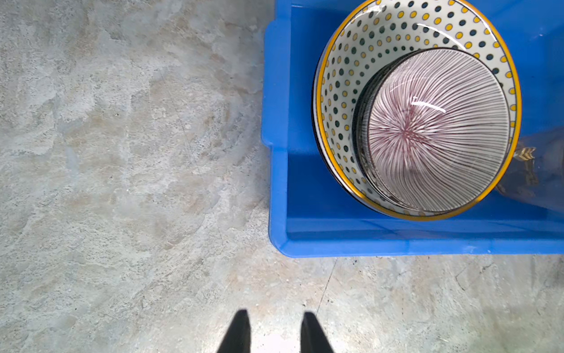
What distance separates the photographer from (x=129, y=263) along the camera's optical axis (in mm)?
298

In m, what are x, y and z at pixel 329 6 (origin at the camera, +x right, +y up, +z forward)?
(0.051, 0.172, 0.316)

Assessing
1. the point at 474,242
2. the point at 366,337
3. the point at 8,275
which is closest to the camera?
the point at 474,242

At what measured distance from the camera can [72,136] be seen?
0.942 ft

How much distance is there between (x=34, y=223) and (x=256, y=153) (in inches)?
8.60

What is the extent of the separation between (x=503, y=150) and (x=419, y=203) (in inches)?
2.90

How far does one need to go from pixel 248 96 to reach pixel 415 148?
0.556 feet

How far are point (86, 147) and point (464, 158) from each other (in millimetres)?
342

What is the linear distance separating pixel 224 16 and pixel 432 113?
0.23 meters

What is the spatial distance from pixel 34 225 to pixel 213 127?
187 mm

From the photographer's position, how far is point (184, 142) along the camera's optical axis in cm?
30.6

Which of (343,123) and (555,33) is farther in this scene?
(555,33)

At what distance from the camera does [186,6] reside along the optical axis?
304 mm

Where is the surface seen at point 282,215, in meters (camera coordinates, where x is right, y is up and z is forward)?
(0.000, -0.026, 0.224)

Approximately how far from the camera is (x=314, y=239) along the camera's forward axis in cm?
23.0

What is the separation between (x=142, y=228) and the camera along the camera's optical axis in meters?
0.30

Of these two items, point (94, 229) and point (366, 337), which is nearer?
point (94, 229)

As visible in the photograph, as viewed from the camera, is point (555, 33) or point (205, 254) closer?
point (205, 254)

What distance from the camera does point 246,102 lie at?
31.6cm

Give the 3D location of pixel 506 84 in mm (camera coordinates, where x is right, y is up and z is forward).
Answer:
(222, 86, 299)

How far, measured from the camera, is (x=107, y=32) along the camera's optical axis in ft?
0.95

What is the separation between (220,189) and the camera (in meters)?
0.31

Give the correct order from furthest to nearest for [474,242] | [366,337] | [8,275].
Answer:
[366,337] > [8,275] > [474,242]
